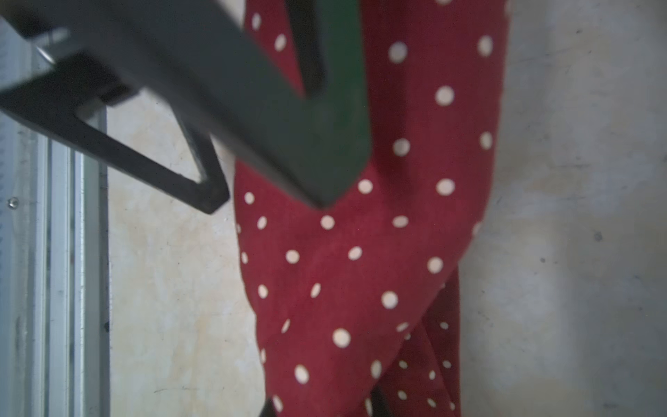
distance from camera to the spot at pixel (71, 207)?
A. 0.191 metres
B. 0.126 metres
A. 0.191 metres
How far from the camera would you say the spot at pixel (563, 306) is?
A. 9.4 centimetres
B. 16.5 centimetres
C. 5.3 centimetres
A. 9.4 centimetres
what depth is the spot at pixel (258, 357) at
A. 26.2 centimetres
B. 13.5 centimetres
B. 13.5 centimetres
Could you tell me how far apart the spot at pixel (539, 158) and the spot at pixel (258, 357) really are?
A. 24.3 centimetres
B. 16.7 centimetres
B. 16.7 centimetres
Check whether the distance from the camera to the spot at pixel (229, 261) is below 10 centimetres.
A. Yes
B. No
B. No
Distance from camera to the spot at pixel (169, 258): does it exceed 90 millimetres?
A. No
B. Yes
B. Yes
